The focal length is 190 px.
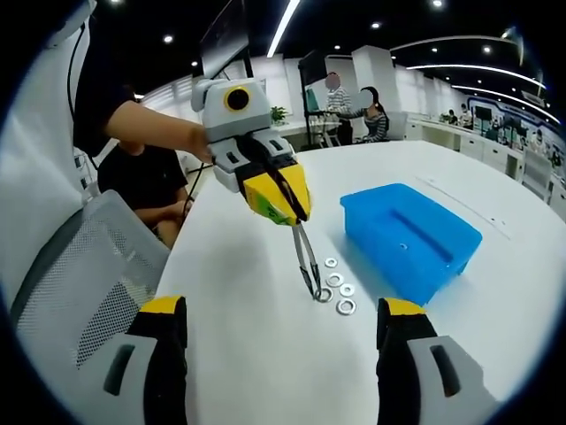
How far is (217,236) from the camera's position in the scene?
0.986 ft

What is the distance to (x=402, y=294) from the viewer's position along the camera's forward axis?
0.476 feet

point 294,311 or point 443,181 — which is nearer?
point 294,311

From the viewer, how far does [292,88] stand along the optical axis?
3.679 meters

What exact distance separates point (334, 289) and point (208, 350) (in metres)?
0.144

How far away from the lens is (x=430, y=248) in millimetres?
192

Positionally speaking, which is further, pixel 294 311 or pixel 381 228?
pixel 381 228

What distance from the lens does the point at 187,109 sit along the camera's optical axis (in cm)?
347.7

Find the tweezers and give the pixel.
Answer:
(306, 256)

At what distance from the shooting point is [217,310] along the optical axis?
0.574 feet

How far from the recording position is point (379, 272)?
185mm

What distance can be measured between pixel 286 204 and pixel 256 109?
0.394ft

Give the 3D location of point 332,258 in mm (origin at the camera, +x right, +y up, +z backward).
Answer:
(58, -53, -220)

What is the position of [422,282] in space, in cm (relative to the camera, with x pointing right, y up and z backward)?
(11.3, -5.5, -11.5)

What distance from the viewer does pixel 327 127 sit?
2.054 m

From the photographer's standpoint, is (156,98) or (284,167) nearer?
(284,167)

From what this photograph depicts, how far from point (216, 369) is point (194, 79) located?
499.6cm

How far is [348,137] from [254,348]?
259.0 cm
